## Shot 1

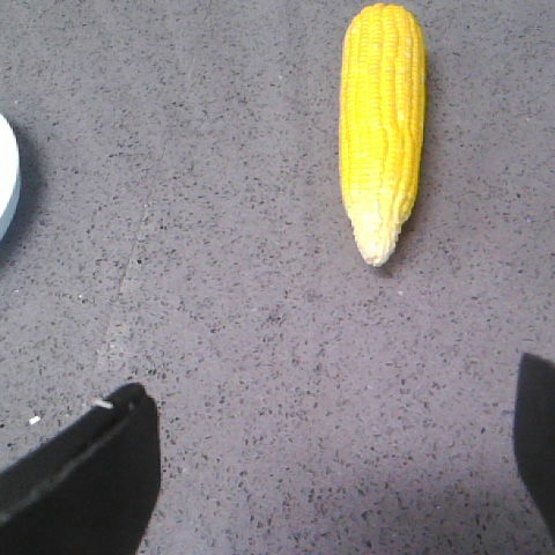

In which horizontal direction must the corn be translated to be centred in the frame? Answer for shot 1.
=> Left.
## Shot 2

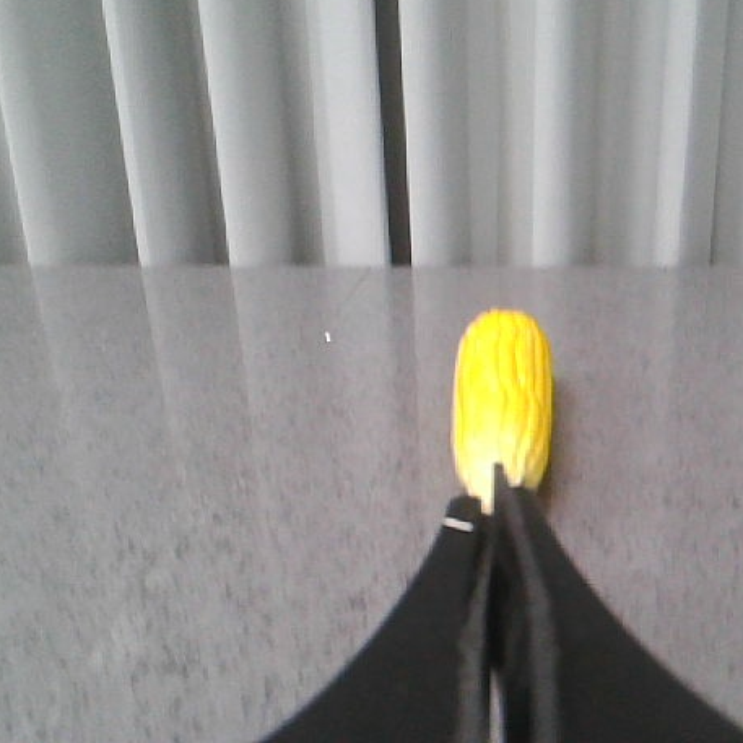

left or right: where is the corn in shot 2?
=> Right.
